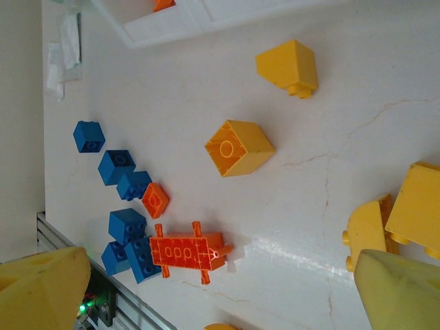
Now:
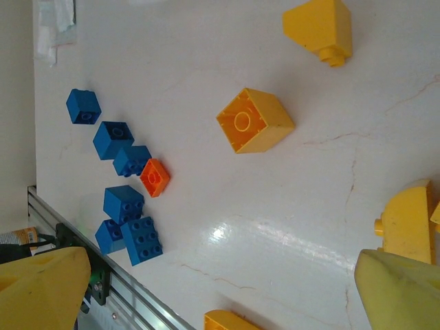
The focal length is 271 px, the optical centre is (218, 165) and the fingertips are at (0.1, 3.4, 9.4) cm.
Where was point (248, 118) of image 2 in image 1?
[231, 146]
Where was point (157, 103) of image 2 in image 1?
[155, 132]
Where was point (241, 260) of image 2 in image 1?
[236, 274]
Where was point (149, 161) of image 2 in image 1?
[149, 185]
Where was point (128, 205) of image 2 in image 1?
[132, 227]
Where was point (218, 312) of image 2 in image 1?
[216, 325]
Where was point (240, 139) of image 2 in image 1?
[225, 164]
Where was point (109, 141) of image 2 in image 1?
[113, 168]
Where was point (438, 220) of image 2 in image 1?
[391, 229]
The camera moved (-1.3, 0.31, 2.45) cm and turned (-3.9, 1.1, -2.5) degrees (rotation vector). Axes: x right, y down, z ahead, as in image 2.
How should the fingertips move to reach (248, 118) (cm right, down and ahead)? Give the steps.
Same point in image 1: (231, 146)
Lens distortion: small
Corrected for the turn = (231, 146) rotated by (3.9, -1.1, 2.5) degrees = (227, 128)
Parallax in x = 227 − 248 = -21 px
Pixels from centre = 227 − 218 = 9 px
Depth = (focal length × move right − pixels from centre × move ahead) / parallax = (271 × (-1.3) − 9 × 2.45) / (-21) = (-352.3 − 22.05) / (-21) = -374.35 / (-21) = 17.8 cm
Right of the camera = (x − centre x) × depth / focal length = (248 − 218) × 17.8 / 271 = 2.0 cm
Down from the camera = (y − centre y) × depth / focal length = (118 − 165) × 17.8 / 271 = -3.1 cm
From the fingertips = (right, down, depth) − fingertips = (2.0, -3.1, 17.8) − (0.1, 3.4, 9.4) = (1.9, -6.5, 8.4) cm
If I closed now, would that point be between the fingertips? no
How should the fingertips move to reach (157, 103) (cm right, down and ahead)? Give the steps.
Same point in image 1: (155, 132)
Lens distortion: small
Corrected for the turn = (155, 132) rotated by (3.9, -1.1, 2.5) degrees = (151, 110)
Parallax in y = 110 − 103 = 7 px, too small to triangulate
Estimated depth ≈ 30.4 cm
Right of the camera = (x − centre x) × depth / focal length = (157 − 218) × 30.4 / 271 = -6.8 cm
Down from the camera = (y − centre y) × depth / focal length = (103 − 165) × 30.4 / 271 = -7.0 cm
From the fingertips = (right, down, depth) − fingertips = (-6.8, -7.0, 30.4) − (0.1, 3.4, 9.4) = (-6.9, -10.4, 21.0) cm
If I closed now, would that point be between the fingertips? no
